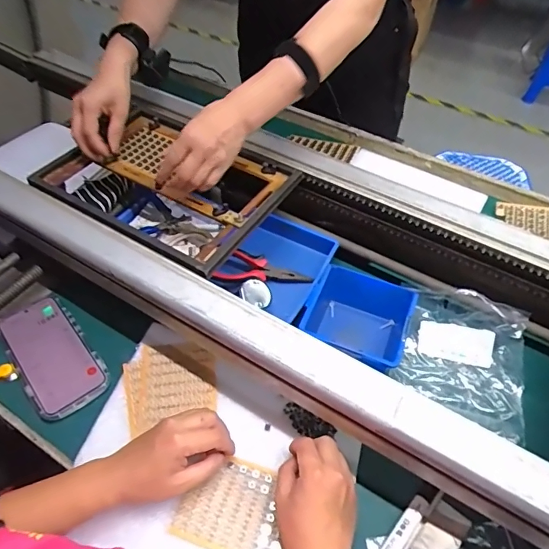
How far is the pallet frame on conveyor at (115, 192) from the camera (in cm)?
60.5
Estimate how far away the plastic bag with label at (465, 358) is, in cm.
53.6
